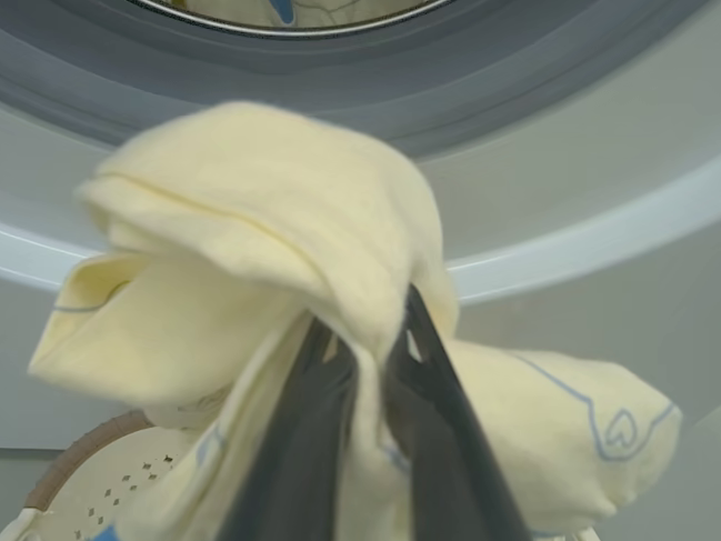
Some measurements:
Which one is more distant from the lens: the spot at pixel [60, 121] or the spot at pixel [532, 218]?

The spot at pixel [532, 218]

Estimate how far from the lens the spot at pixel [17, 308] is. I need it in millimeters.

About 259 millimetres

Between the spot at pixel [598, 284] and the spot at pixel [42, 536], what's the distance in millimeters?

About 322 millimetres

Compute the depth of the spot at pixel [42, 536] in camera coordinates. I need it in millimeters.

About 312 millimetres

